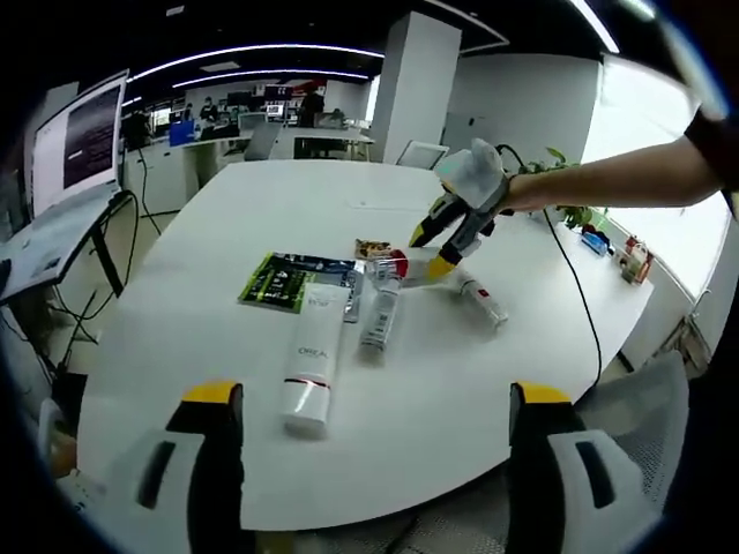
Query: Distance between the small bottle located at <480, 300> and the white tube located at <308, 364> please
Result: Roughly 24.3 cm.
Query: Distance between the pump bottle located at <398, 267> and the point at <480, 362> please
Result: Roughly 17.5 cm.
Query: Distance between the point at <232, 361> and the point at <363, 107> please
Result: Roughly 644.0 cm.
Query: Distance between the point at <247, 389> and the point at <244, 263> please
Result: Roughly 21.5 cm.
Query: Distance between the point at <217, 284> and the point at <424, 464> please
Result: Roughly 33.7 cm.
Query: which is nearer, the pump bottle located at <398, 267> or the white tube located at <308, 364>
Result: Closer: the white tube
